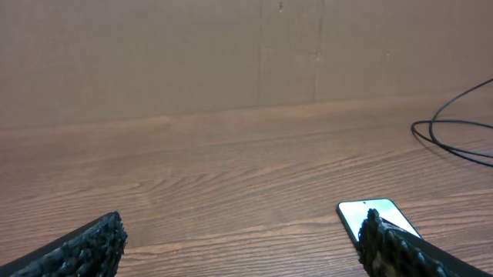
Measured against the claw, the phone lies right.
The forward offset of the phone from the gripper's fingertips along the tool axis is 0.175 meters.
